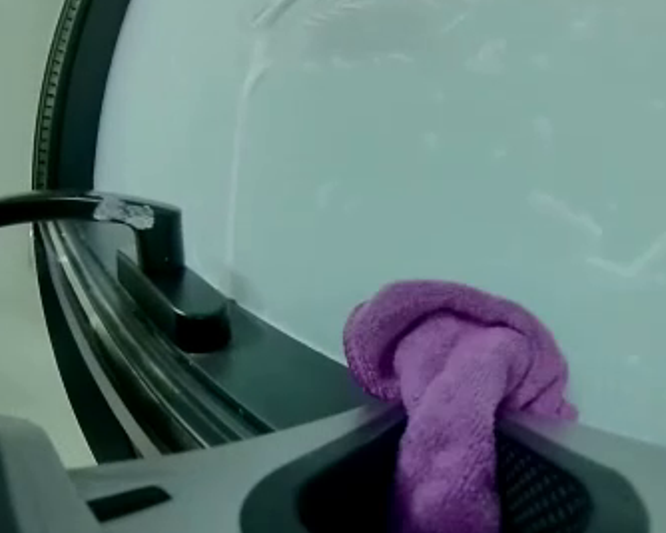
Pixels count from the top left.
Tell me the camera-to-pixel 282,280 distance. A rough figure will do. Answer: 17 centimetres
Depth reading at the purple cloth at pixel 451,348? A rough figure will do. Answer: 10 centimetres
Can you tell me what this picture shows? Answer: A bunched purple cloth sits at the gripper in front of a pale, smudged, glass-like surface with a dark frame and a black handle on the left.
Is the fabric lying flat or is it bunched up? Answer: It is bunched up.
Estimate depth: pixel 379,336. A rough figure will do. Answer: 11 centimetres
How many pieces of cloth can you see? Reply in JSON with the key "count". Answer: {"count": 1}
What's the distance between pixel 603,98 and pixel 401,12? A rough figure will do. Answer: 9 centimetres
